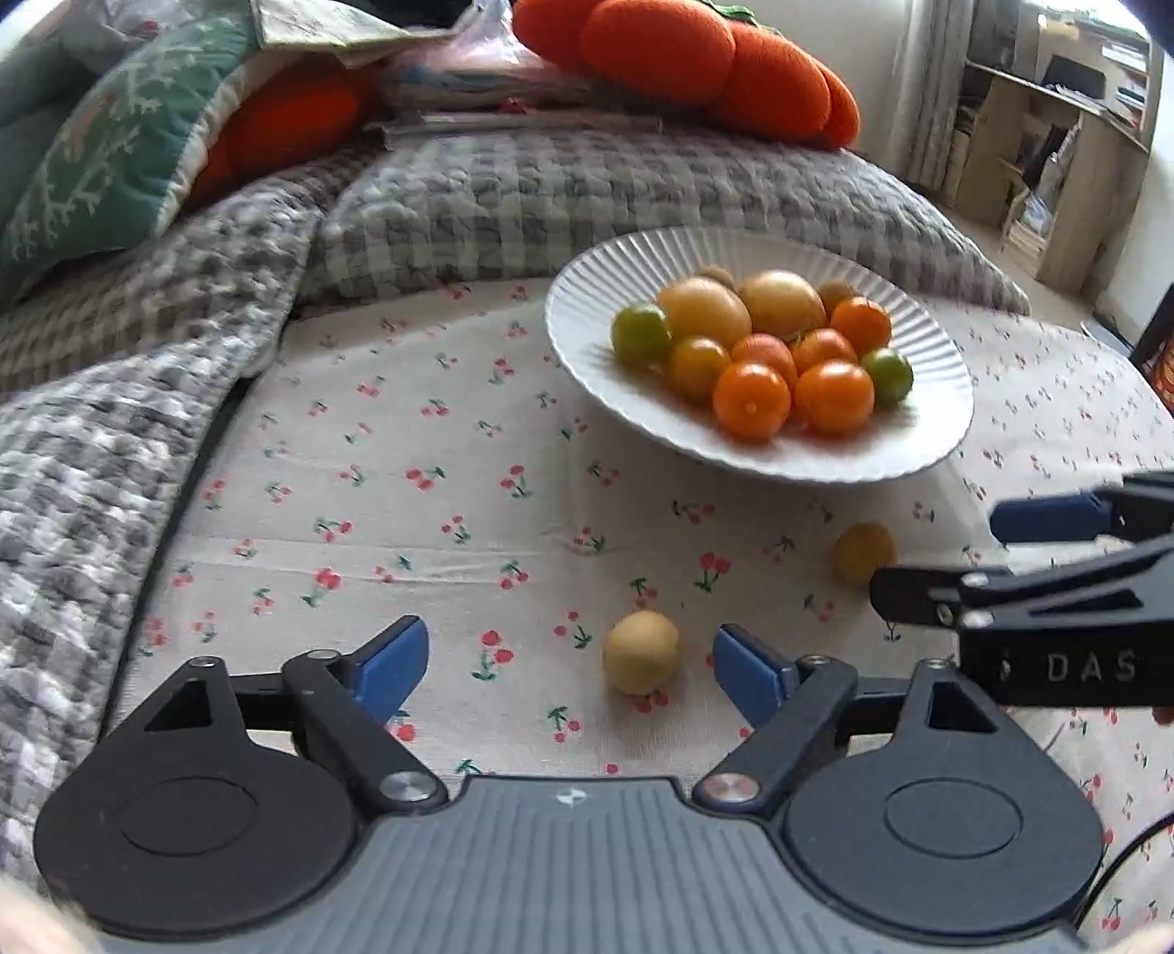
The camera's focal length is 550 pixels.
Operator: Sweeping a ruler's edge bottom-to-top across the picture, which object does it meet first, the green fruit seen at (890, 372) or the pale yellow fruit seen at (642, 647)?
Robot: The pale yellow fruit.
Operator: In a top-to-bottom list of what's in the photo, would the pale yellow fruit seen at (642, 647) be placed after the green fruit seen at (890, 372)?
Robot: Yes.
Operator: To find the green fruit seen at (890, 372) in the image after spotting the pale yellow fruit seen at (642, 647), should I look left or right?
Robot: Right.
